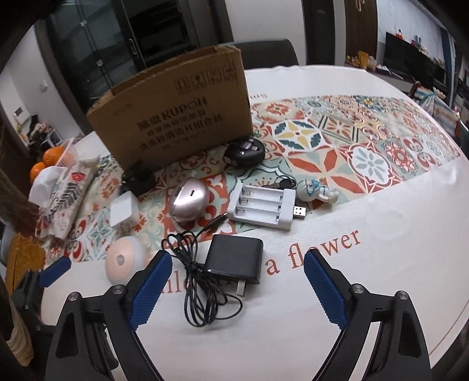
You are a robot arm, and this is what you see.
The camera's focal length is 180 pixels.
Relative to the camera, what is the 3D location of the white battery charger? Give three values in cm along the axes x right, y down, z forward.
(2.9, 0.6, 20.6)
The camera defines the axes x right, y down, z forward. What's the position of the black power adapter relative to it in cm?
(-0.2, 5.3, 15.4)
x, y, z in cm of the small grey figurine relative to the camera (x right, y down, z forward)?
(8.7, -1.2, 18.7)
